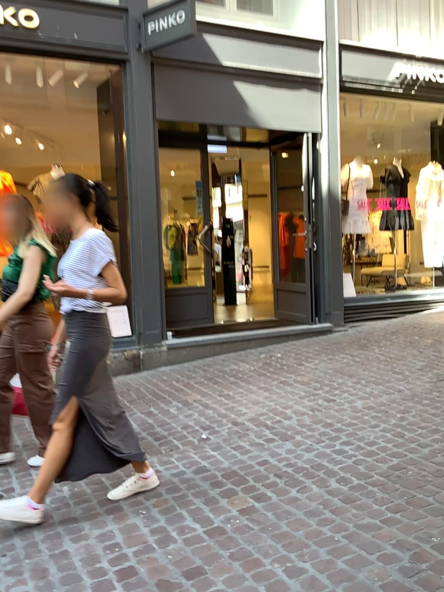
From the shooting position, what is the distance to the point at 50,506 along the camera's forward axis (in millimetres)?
3189

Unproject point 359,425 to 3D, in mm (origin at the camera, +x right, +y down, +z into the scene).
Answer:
(880, 823, 3925)

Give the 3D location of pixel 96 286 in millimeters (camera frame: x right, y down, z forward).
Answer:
(-605, -49, 3000)

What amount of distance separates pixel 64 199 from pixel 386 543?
212 cm

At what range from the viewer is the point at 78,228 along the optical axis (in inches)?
120

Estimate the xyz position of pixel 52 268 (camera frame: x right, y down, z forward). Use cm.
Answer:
(-98, -16, 360)

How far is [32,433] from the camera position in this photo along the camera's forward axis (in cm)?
400

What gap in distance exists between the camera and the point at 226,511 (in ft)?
9.61

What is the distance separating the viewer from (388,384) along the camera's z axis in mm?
4805

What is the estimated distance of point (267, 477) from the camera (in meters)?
3.28

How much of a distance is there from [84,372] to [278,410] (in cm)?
183

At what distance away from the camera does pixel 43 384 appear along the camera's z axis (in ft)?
12.5

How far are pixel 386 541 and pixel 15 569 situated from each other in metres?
1.54

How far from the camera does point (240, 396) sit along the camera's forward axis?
4.95 metres

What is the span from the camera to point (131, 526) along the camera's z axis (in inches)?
114
